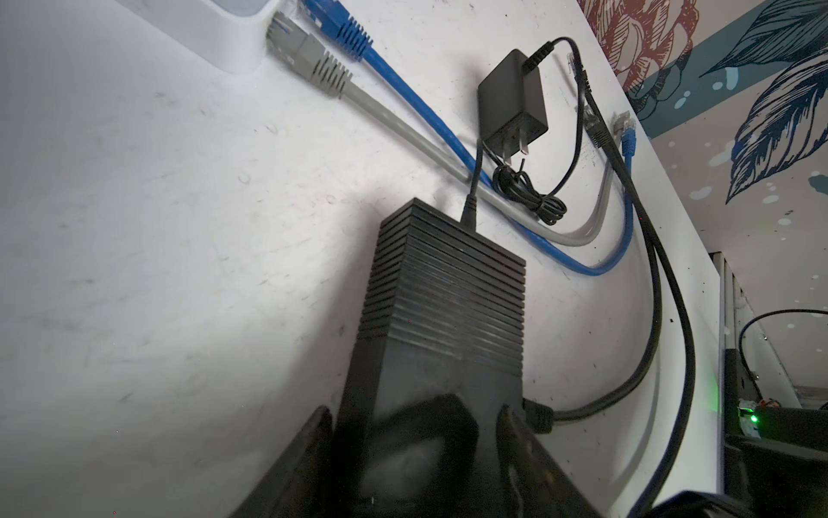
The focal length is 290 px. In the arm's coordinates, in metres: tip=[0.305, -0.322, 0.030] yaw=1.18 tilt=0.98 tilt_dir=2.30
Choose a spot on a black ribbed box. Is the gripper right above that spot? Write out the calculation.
Black ribbed box: at (441, 324)
Where the gripper would land: (409, 421)
Gap right in the picture ≈ 0.009 m
Gap up in the picture ≈ 0.029 m
Picture right, in the arm's axes = (cos(yaw), sin(yaw)) = (cos(1.18), sin(1.18)) = (0.381, 0.925)
Picture up, in the arm's axes = (-sin(yaw), cos(yaw)) = (-0.925, 0.381)
Move = gap right * picture right + gap up * picture up = 0.009 * (0.381, 0.925) + 0.029 * (-0.925, 0.381) = (-0.023, 0.019) m
Goal = tip + move = (0.305, -0.322) + (-0.023, 0.019) = (0.282, -0.303) m
Length of the move = sqrt((-0.023)^2 + 0.019^2) = 0.030 m
Lined up (within 0.02 m)? 0.030 >= 0.02, so no
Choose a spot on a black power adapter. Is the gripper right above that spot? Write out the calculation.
Black power adapter: at (510, 92)
Where the gripper would land: (409, 421)
Gap right in the picture ≈ 0.065 m
Gap up in the picture ≈ 0.163 m
Picture right, in the arm's axes = (cos(yaw), sin(yaw)) = (cos(1.18), sin(1.18)) = (0.381, 0.925)
Picture up, in the arm's axes = (-sin(yaw), cos(yaw)) = (-0.925, 0.381)
Move = gap right * picture right + gap up * picture up = 0.065 * (0.381, 0.925) + 0.163 * (-0.925, 0.381) = (-0.126, 0.122) m
Goal = tip + move = (0.305, -0.322) + (-0.126, 0.122) = (0.179, -0.200) m
Length of the move = sqrt((-0.126)^2 + 0.122^2) = 0.175 m
Lined up (within 0.02 m)? 0.175 >= 0.02, so no
